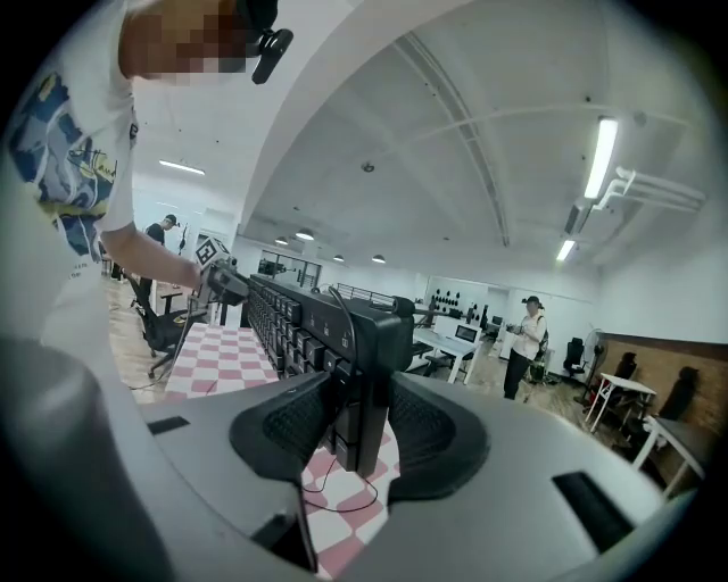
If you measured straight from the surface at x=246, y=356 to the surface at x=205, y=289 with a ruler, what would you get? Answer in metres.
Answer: 0.47
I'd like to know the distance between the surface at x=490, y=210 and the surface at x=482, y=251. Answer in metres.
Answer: 2.27
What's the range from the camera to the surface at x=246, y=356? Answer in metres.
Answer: 0.67
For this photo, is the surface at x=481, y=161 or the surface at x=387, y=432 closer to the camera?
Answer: surface at x=387, y=432
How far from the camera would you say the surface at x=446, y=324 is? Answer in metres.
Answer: 2.22
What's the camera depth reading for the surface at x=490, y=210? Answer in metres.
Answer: 3.35
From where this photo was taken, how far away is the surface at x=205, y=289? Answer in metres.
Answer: 0.34
